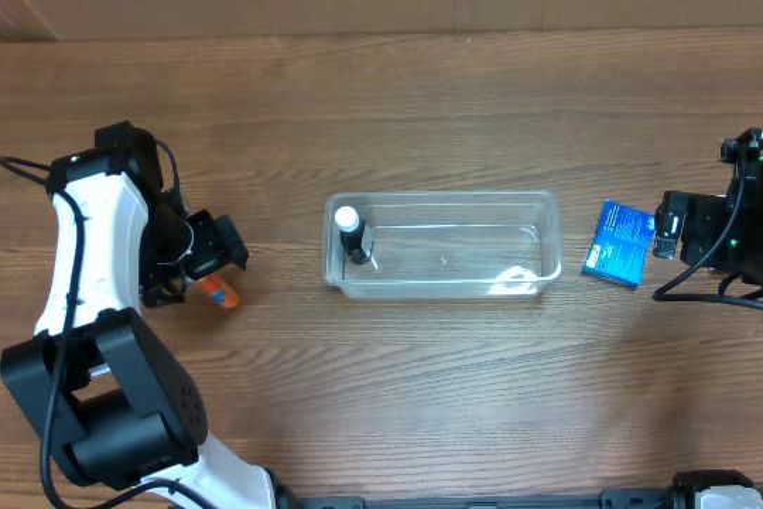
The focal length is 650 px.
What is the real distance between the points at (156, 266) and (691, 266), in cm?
58.3
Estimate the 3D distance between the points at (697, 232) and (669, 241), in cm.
3.0
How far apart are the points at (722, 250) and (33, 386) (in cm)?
56.2
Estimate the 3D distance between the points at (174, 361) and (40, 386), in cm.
8.9
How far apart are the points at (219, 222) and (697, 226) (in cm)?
54.7
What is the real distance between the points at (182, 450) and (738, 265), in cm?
48.1
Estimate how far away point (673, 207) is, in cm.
62.8
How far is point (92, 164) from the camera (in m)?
0.577
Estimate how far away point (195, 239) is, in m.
0.735
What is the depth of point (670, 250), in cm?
64.3
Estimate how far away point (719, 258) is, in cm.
60.8
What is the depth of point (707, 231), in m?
0.613
